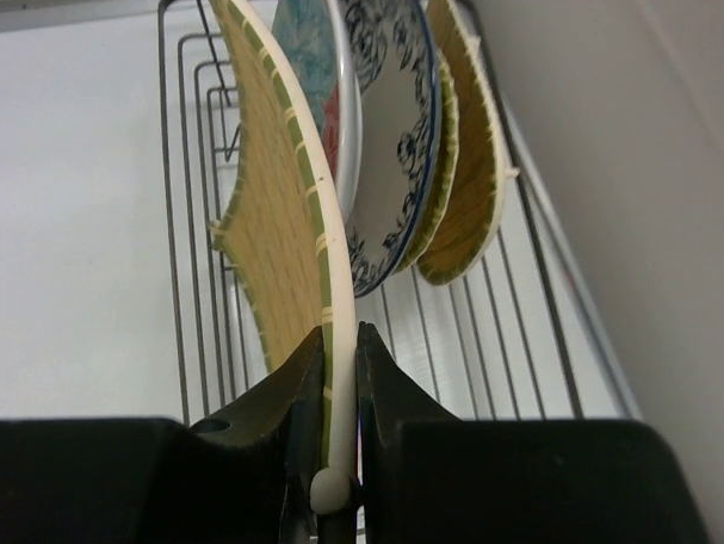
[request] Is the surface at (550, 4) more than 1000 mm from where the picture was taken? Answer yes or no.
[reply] no
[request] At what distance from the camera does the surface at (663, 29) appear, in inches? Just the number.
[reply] 14.5
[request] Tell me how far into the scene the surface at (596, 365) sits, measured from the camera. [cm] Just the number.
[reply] 45.2
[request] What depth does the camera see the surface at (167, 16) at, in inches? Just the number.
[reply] 18.7
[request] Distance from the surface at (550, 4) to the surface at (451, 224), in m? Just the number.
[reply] 0.318
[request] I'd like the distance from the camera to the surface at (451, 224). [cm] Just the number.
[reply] 30.2
